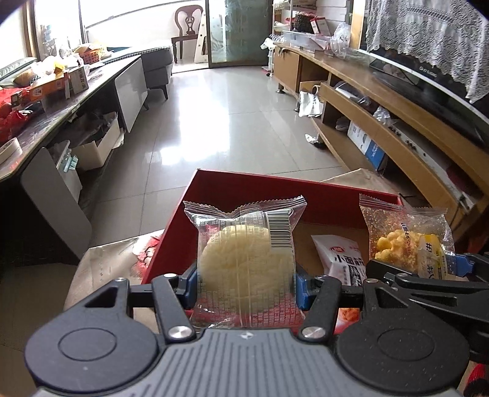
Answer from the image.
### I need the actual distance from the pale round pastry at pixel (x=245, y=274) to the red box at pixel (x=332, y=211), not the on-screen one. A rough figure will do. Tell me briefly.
The distance is about 8 in.

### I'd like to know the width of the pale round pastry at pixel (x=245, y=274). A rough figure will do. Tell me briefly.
That'd be about 2 in.

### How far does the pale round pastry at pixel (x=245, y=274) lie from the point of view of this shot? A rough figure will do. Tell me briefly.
5 in or so.

